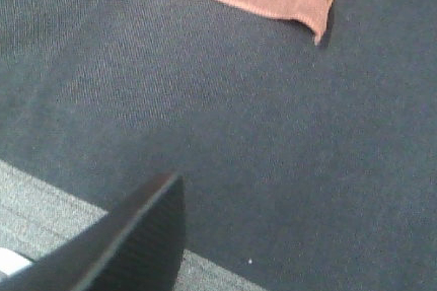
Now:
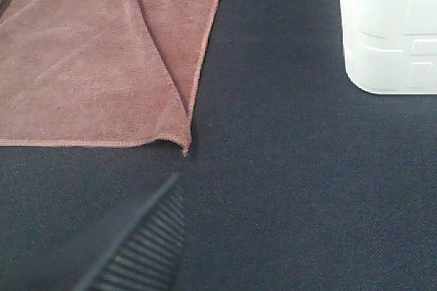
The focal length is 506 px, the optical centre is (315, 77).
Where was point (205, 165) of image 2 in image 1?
[333, 59]
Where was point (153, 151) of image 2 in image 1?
[286, 29]
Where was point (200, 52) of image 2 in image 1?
out of view
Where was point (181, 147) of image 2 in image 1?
[315, 34]
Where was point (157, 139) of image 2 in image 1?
[293, 18]
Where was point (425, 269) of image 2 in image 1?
out of view
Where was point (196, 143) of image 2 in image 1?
[329, 34]
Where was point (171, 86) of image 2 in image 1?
out of view
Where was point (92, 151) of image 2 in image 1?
[229, 10]
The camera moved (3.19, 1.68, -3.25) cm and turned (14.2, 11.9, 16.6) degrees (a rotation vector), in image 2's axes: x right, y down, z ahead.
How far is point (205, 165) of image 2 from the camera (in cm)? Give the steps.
Same point in image 1: (333, 59)
Lens distortion: small
Without the rotation = (333, 59) rotated by (-14.2, -11.9, -16.6) degrees = (240, 196)
Shift in x = 240 - 205 = 35 px
Pixels from centre = 240 - 315 = -75 px
Depth = (focal length · move right - pixels from centre · move ahead) / shift = (506 · 3.19 - (-75) · (-3.25)) / 35 = (1614.14 - 243.75) / 35 = 1370.39 / 35 = 39.2 cm
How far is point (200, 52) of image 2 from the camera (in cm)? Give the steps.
Same point in image 1: out of view, so can't triangulate
Estimated depth ≈ 46.4 cm
